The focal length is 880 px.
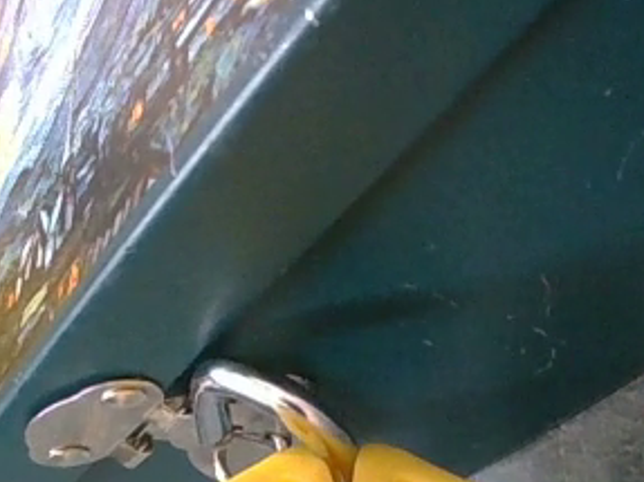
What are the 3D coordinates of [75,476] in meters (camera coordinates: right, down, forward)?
(-0.032, 0.031, 0.120)

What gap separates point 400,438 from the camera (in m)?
0.125

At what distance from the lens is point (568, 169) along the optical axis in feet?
0.266

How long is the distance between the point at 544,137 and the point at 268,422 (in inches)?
1.89

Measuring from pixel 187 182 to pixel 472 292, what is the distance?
3.6 centimetres

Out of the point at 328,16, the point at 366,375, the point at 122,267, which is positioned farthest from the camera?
the point at 366,375

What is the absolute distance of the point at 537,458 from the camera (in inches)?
5.12

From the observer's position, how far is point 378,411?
0.383 feet

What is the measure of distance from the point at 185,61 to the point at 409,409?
0.193ft

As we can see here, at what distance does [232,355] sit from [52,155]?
0.036m

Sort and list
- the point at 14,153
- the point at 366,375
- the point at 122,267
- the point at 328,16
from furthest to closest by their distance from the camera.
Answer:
1. the point at 14,153
2. the point at 366,375
3. the point at 122,267
4. the point at 328,16

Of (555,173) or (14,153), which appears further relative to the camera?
(14,153)

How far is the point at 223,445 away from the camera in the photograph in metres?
0.108

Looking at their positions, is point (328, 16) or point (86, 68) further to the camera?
point (86, 68)

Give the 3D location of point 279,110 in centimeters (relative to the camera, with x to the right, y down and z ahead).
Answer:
(-0.3, -1.0, 7.0)

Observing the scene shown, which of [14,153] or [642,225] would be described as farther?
[14,153]

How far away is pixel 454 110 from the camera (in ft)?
0.242

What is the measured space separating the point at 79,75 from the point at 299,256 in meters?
0.046

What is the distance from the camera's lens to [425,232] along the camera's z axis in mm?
87

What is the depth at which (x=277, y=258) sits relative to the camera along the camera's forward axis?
0.086 meters

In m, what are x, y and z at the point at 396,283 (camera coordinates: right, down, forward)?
(0.008, 0.004, 0.093)

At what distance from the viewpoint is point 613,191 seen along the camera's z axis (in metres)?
0.084
